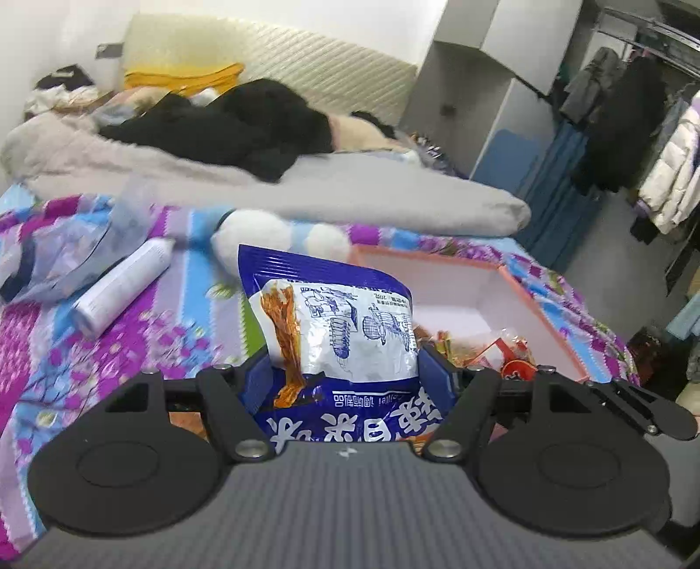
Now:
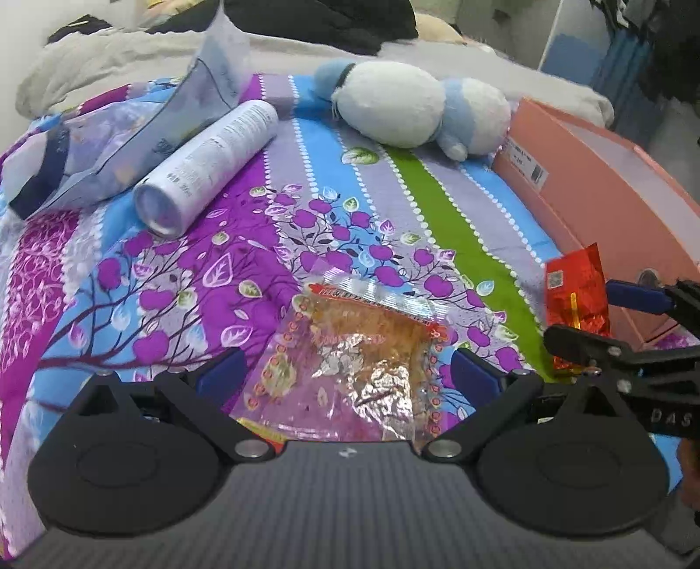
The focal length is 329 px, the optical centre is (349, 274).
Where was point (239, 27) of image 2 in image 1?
[168, 150]
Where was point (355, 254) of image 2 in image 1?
[189, 369]
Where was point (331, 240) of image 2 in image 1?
[178, 357]
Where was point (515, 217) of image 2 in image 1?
hidden
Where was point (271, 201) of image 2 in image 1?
[151, 324]
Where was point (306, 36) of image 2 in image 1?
[219, 158]
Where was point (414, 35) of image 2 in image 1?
[330, 150]
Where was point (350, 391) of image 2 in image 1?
hidden
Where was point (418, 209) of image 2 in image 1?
[245, 338]
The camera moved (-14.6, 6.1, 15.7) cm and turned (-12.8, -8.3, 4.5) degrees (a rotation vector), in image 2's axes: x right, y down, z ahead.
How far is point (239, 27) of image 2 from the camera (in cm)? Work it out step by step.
In image 1: (168, 150)
Lens distortion: too large to triangulate
Estimated depth ≈ 46.2 cm
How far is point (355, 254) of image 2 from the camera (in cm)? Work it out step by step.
In image 1: (189, 369)
Lens distortion: too large to triangulate
Estimated depth ≈ 26.5 cm
